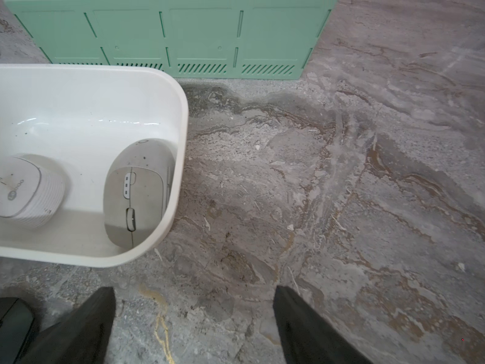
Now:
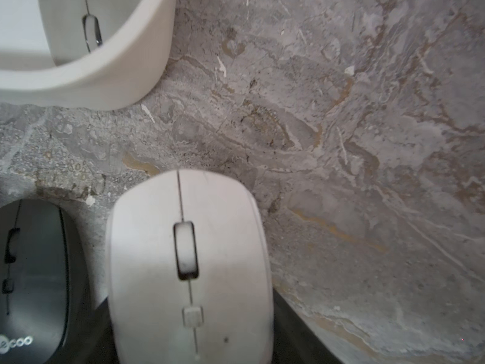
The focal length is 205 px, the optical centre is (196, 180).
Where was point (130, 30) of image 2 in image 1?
[152, 236]
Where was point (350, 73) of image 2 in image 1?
[291, 229]
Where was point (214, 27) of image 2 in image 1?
[202, 200]
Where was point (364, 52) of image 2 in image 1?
[298, 215]
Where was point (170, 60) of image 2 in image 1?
[174, 220]
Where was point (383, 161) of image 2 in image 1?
[326, 293]
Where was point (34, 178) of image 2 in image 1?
[73, 302]
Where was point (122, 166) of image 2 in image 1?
[137, 293]
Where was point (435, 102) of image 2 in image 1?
[352, 249]
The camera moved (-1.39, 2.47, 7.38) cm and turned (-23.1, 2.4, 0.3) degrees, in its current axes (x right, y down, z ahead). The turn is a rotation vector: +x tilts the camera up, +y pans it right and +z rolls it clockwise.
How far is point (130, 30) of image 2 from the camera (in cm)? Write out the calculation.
Same point in image 1: (152, 236)
Lens distortion: small, but non-square pixels can throw off triangulation
Depth ≈ 6.8 cm
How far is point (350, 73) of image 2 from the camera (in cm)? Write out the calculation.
Same point in image 1: (291, 229)
Lens distortion: small, but non-square pixels can throw off triangulation
Depth ≈ 12.9 cm
